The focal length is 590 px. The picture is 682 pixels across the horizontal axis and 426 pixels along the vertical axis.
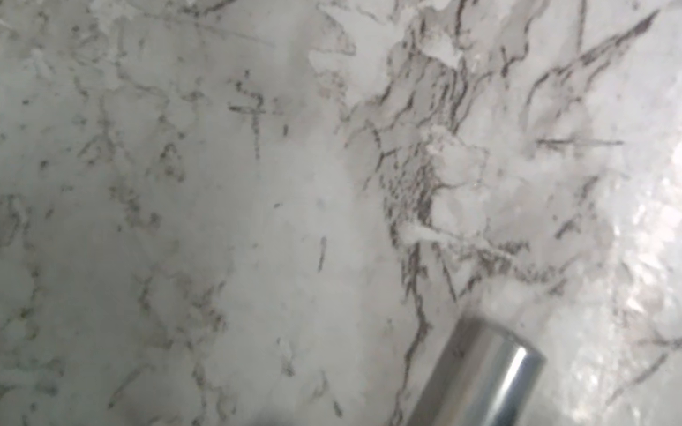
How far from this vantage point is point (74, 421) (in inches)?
4.34

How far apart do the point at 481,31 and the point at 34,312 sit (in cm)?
9.0

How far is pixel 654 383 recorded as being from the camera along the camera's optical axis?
9.9 centimetres

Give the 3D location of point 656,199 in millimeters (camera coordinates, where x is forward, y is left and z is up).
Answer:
(98, -55, 2)

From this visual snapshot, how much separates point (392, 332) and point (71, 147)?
6.4 cm

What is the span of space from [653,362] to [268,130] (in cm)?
7.5

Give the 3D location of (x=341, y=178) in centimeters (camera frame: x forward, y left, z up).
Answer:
(10.4, -0.1, 0.6)

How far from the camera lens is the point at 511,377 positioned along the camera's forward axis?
0.095 metres

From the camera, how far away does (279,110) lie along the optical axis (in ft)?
0.345

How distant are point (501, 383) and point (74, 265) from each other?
74 mm

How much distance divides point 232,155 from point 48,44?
39 mm

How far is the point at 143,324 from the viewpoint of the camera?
109 millimetres

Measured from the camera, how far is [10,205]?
0.111 meters

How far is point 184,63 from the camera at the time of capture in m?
0.107

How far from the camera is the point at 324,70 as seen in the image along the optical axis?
10.4 cm

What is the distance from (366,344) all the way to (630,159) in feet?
0.178

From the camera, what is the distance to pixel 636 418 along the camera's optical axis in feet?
0.327

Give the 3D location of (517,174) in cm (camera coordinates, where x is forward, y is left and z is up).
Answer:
(10.1, -3.1, 0.7)
